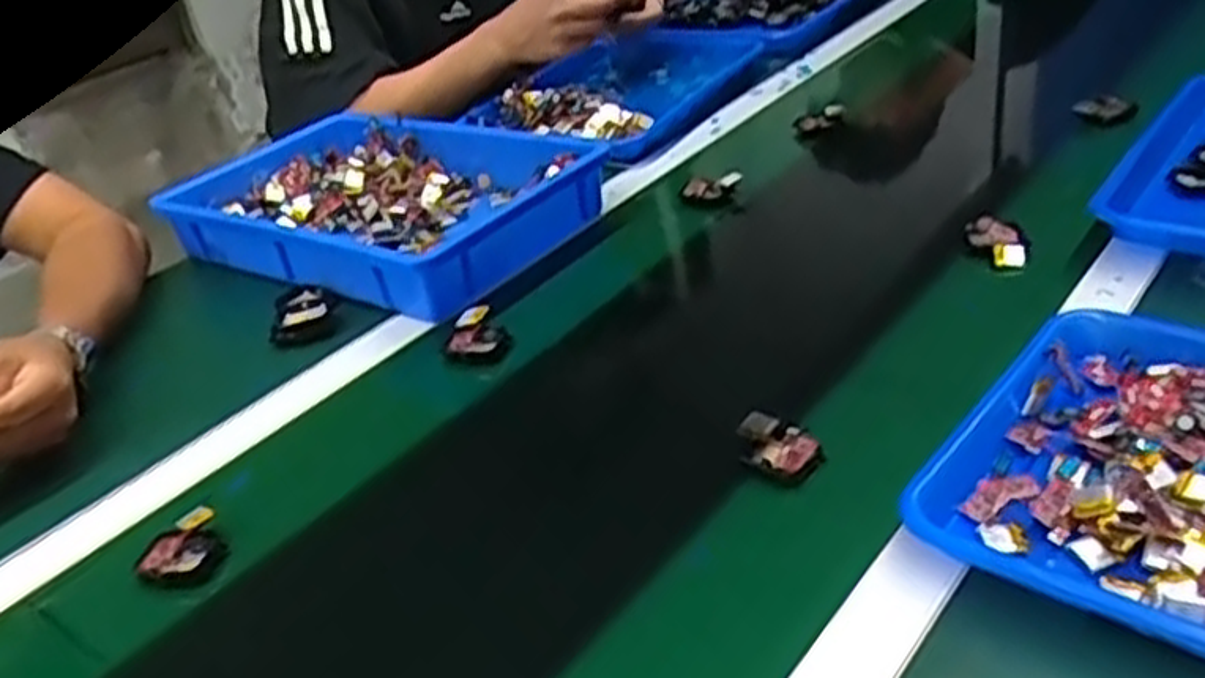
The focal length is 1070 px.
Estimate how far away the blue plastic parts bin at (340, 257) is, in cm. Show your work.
Edges: (165, 190), (564, 244)
True size ≈ 37.3 cm
Apparent size = √((564 - 165)² + (244 - 190)²) = 403 px
Distance = focal length · true size / apparent size = 1070 · 37.3 / 403 = 99.0 cm
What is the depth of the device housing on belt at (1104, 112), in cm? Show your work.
Edges: (1070, 110), (1137, 110)
True size ≈ 6.4 cm
Apparent size = 1137 - 1070 = 67 px
Distance = focal length · true size / apparent size = 1070 · 6.4 / 67 = 102.2 cm
